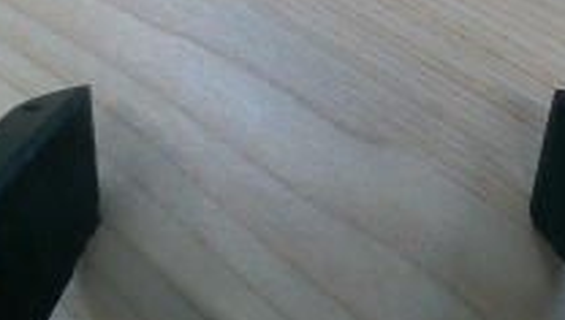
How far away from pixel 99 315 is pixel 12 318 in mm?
29

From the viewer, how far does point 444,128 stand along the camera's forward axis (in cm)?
11.0

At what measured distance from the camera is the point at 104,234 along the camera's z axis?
0.328 feet

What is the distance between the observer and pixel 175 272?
9.8 cm

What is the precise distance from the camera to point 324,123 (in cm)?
10.9

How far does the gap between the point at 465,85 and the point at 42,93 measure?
3.19 inches

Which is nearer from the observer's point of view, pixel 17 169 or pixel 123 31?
pixel 17 169

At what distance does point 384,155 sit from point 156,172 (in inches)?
1.61

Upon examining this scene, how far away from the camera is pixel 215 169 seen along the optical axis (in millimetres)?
105

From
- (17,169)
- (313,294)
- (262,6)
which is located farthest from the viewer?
(262,6)

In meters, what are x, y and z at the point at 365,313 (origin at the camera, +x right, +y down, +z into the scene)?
(0.013, 0.024, 0.097)

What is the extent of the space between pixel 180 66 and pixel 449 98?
52 millimetres

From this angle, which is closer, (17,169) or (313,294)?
(17,169)

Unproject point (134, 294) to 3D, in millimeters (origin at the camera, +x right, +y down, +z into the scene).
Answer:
(-24, 21, 96)

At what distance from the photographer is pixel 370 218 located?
0.338 ft

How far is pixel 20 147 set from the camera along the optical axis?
6.9 cm

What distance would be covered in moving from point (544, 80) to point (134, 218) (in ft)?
0.266

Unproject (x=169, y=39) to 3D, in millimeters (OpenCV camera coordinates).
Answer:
(-23, -24, 115)

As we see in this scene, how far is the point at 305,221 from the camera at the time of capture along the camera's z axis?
102 mm

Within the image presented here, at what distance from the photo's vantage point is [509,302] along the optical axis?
0.099 meters

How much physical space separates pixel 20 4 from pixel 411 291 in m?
0.094

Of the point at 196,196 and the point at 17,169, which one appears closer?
the point at 17,169

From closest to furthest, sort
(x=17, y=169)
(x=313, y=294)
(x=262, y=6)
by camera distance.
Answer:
(x=17, y=169) < (x=313, y=294) < (x=262, y=6)
